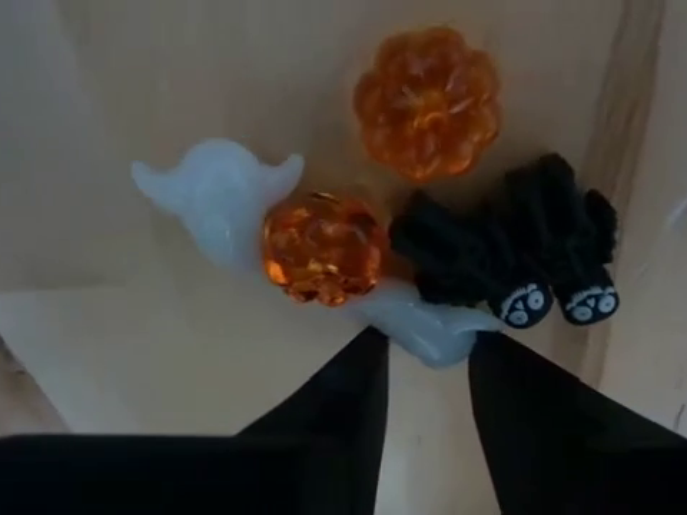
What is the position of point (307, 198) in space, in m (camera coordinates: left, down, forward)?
(0.006, -0.010, 0.076)

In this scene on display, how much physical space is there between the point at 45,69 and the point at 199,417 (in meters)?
0.08

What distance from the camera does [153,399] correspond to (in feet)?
0.37

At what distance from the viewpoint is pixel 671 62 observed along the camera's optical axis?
67 millimetres

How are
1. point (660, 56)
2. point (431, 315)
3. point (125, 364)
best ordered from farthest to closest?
point (125, 364)
point (431, 315)
point (660, 56)

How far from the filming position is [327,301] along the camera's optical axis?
0.08 meters

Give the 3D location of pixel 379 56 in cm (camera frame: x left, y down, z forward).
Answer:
(-0.5, -2.9, 6.7)

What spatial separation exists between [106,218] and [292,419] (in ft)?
0.17

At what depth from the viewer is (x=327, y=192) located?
0.265 ft

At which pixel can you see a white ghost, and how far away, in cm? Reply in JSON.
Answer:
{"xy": [215, 193], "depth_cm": 7.9}

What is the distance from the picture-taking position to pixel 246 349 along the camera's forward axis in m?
0.10

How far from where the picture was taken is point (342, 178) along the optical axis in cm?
8.0

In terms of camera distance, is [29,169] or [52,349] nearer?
[29,169]

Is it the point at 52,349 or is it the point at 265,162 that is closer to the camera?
the point at 265,162

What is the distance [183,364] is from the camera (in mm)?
106

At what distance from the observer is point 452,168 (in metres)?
0.07

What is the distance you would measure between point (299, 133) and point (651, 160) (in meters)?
0.06

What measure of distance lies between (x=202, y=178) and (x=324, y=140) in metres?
0.02
